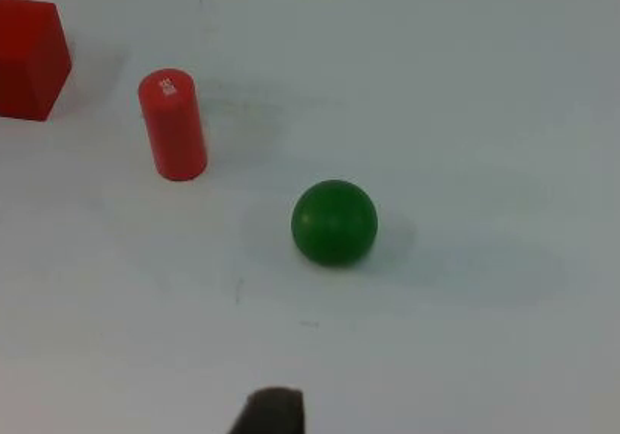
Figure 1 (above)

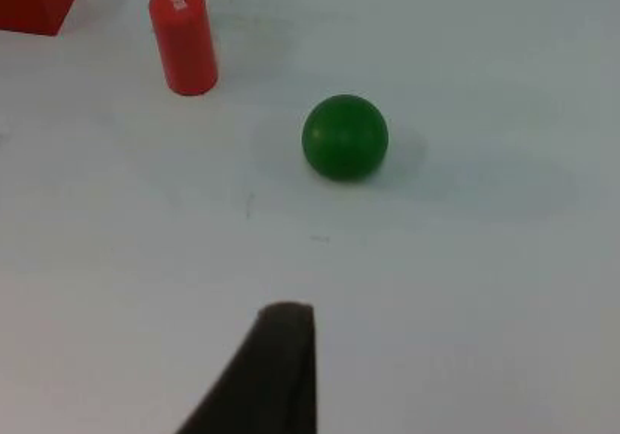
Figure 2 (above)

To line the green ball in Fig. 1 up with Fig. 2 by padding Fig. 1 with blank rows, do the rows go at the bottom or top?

Bottom

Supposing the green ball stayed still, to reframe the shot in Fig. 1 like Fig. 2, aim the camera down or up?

Down

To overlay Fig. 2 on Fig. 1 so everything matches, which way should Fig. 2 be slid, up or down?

Down

